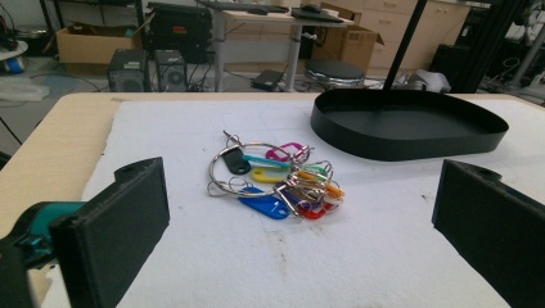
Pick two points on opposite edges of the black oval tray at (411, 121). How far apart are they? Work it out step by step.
Actual size: about 28.6 cm
Edges: (310, 123), (508, 128)
Size in the image = sqrt((508 - 310)^2 + (128 - 123)^2) = 198 px
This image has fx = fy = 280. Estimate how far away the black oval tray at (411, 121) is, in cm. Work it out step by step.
Depth = focal length * actual size / size in the image = 280 * 28.6 / 198 = 40.4 cm
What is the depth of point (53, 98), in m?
1.752
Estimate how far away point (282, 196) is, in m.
0.239
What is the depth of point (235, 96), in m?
0.488
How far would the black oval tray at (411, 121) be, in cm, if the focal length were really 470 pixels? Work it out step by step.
Depth = focal length * actual size / size in the image = 470 * 28.6 / 198 = 67.9 cm
